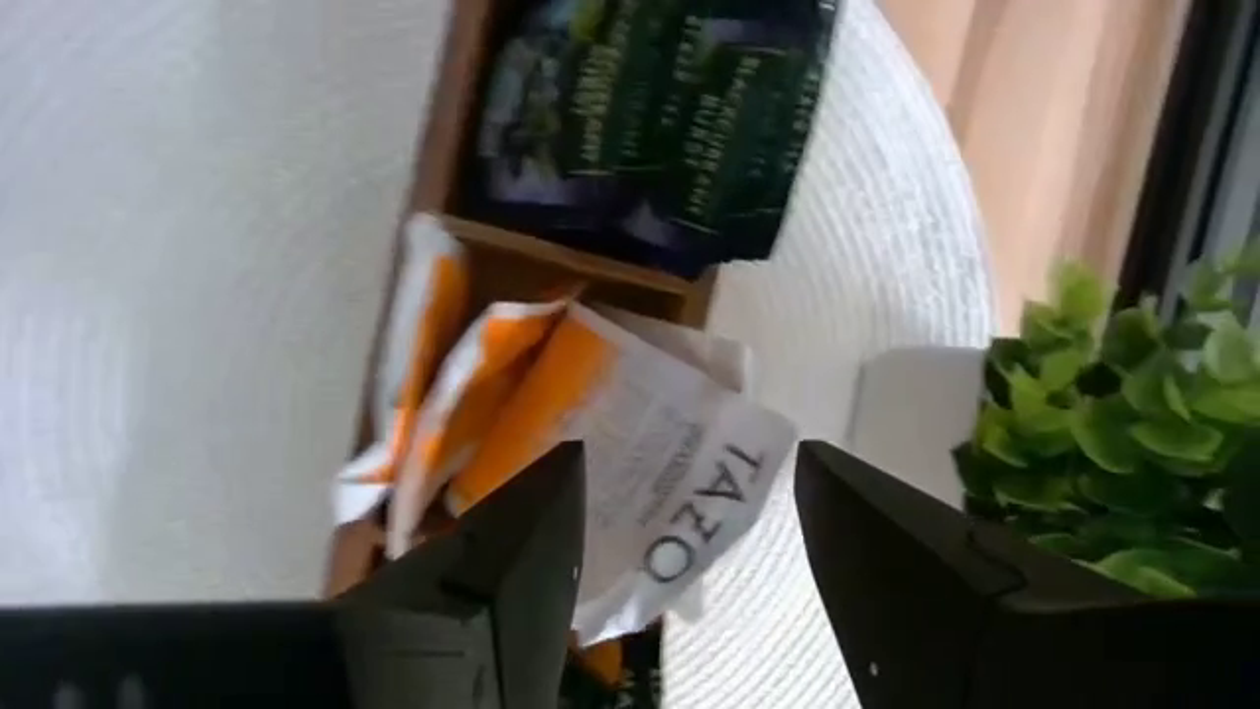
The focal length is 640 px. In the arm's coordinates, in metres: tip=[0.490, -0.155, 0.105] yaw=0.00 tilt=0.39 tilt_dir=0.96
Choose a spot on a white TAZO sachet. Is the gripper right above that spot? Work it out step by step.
White TAZO sachet: at (680, 473)
Spot straight below the gripper: (660, 434)
Offset right in the image ≈ 0.003 m
Offset up in the image ≈ -0.008 m
Image right, in the arm's axes = (cos(yaw), sin(yaw)) = (cos(0.00), sin(0.00)) = (1.000, 0.000)
Image up, in the arm's axes = (-sin(yaw), cos(yaw)) = (0.000, 1.000)
Move = offset right × image right + offset up × image up = 0.003 × (1.000, 0.000) + (-0.008) × (0.000, 1.000) = (0.003, -0.008) m
New position = tip + move = (0.490, -0.155) + (0.003, -0.008) = (0.493, -0.163) m
Length of the move = √(0.003² + (-0.008)²) = 0.009 m
Lined up (within 0.02 m)? 0.009 < 0.02, so yes
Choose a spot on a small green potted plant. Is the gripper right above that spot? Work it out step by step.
Small green potted plant: at (1123, 453)
Spot straight below the gripper: (660, 434)
Offset right in the image ≈ 0.081 m
Offset up in the image ≈ -0.001 m
Image right, in the arm's axes = (cos(yaw), sin(yaw)) = (cos(0.00), sin(0.00)) = (1.000, 0.000)
Image up, in the arm's axes = (-sin(yaw), cos(yaw)) = (0.000, 1.000)
Move = offset right × image right + offset up × image up = 0.081 × (1.000, 0.000) + (-0.001) × (0.000, 1.000) = (0.081, -0.001) m
New position = tip + move = (0.490, -0.155) + (0.081, -0.001) = (0.571, -0.156) m
Length of the move = √(0.081² + (-0.001)²) = 0.081 m
Lined up (within 0.02 m)? 0.081 ≥ 0.02, so no
